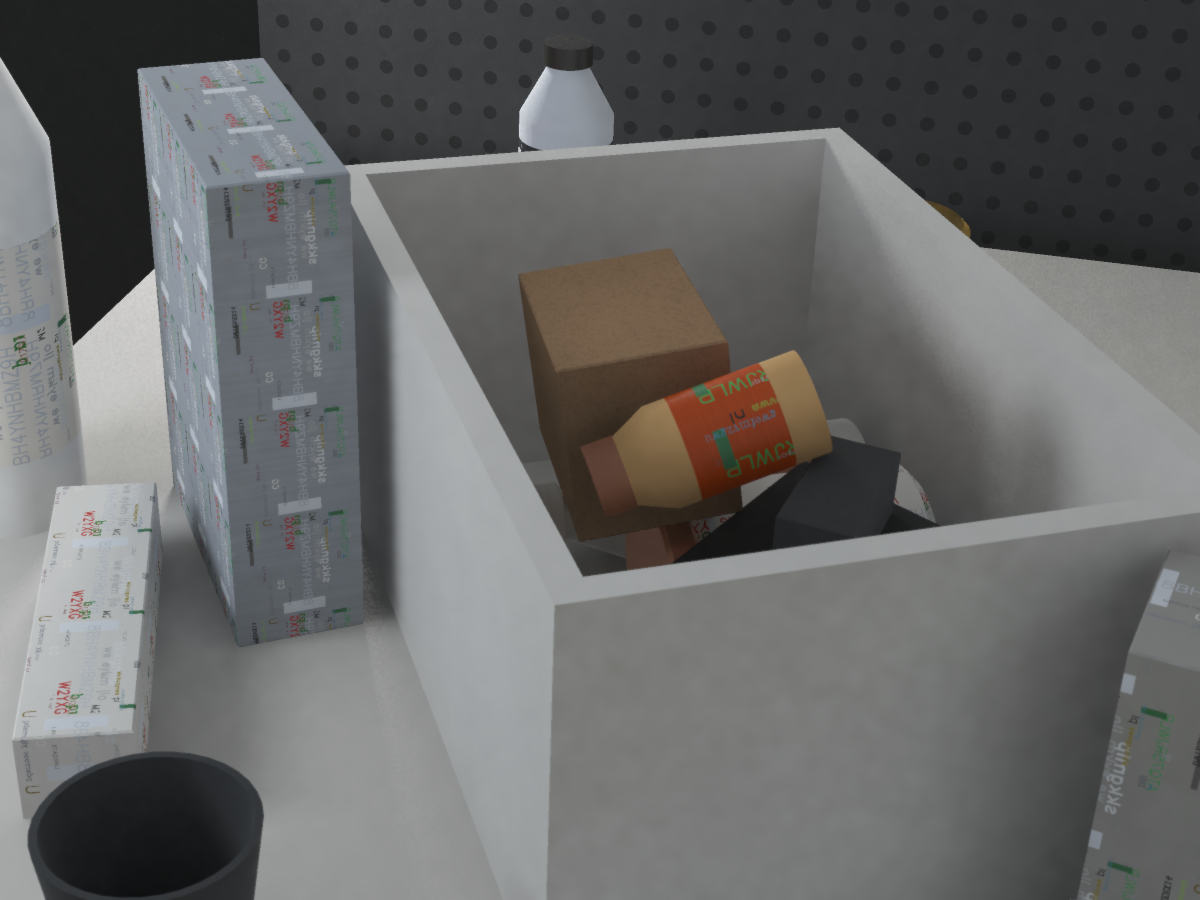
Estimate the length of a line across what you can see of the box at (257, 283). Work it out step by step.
Actual size: about 26.3 cm
Edge pixels: (238, 60), (288, 637)
Apparent size = sqrt((288 - 238)^2 + (637 - 60)^2) = 579 px
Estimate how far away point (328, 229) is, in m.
0.78
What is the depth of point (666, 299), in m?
0.81
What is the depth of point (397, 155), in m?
1.38
